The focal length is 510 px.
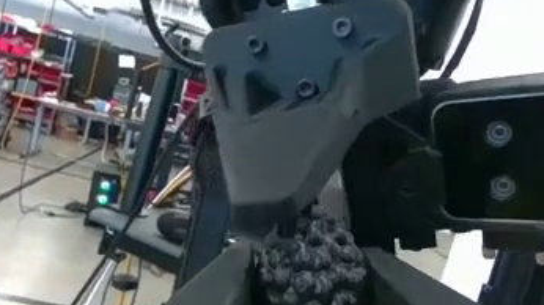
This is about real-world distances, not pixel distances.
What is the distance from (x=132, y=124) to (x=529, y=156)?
5.10 metres

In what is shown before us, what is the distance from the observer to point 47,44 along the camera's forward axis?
5.01m

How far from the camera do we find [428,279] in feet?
0.28

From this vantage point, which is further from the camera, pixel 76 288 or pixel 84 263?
pixel 84 263

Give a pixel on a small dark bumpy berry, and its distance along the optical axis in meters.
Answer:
[307, 285], 0.085 meters

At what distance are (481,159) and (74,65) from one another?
538.7cm

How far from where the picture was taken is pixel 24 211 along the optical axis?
12.977 feet

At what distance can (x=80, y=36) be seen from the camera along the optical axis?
5032 mm

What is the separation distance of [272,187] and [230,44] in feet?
0.21

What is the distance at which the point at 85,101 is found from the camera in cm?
512.8

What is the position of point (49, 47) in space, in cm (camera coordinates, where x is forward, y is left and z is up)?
(503.0, 220.5, 103.1)

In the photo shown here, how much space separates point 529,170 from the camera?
0.17 m

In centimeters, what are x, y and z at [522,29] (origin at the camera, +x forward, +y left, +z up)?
(386.5, -187.0, 91.6)

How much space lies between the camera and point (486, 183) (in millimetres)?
171

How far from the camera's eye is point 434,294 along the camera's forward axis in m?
0.08

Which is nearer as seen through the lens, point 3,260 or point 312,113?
point 312,113
